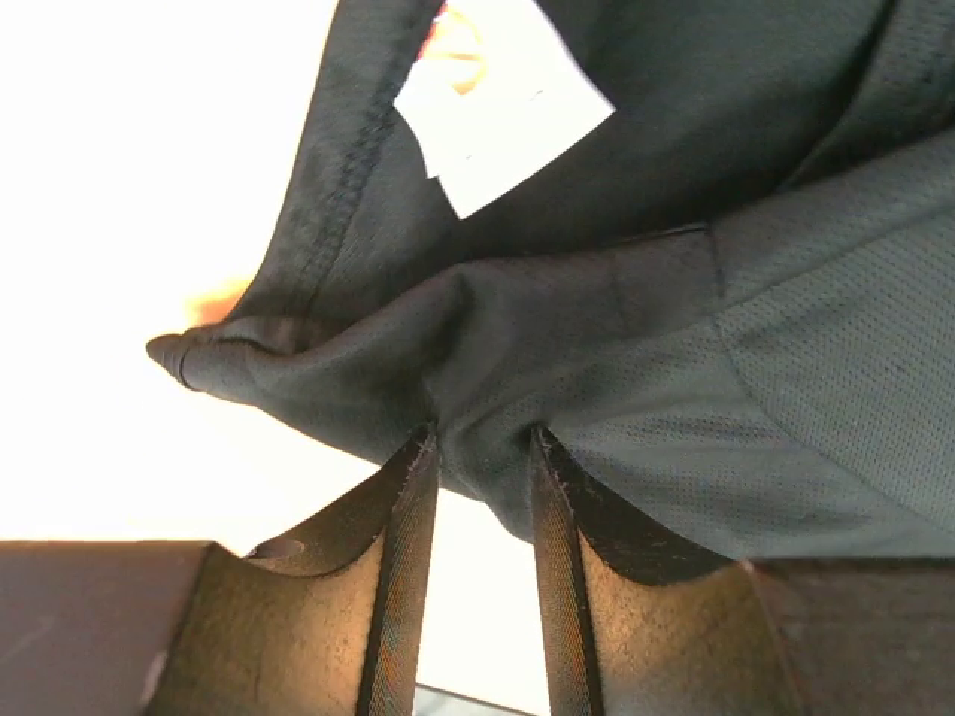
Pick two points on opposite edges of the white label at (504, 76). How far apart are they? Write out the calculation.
Physical span ≈ 3.0 cm
Opposite edges: (417, 141), (560, 35)
Span in pixels = √((560 - 417)² + (141 - 35)²) = 178 px
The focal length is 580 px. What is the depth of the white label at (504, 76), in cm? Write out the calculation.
Distance = focal length · physical span / span in pixels = 580 · 3.0 / 178 = 9.8 cm
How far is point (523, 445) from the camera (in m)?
0.143
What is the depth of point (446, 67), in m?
0.096
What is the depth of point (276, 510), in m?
0.196
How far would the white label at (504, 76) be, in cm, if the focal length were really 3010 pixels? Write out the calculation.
Distance = focal length · physical span / span in pixels = 3010 · 3.0 / 178 = 50.7 cm
